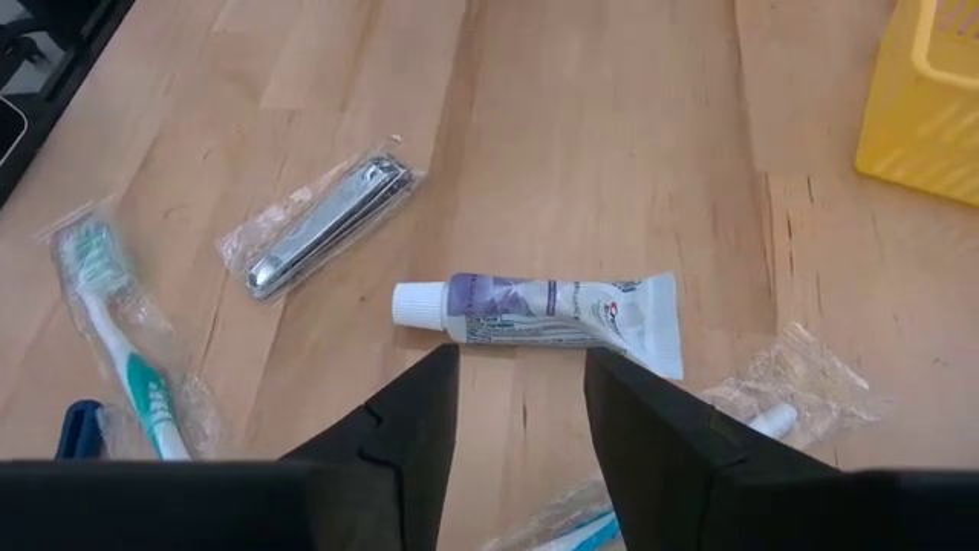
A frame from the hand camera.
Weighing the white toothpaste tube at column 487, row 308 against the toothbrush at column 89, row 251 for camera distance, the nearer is the white toothpaste tube.
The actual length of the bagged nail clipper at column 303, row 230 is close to 81 millimetres.
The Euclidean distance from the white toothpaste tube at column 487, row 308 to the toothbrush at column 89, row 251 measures 161 millimetres.
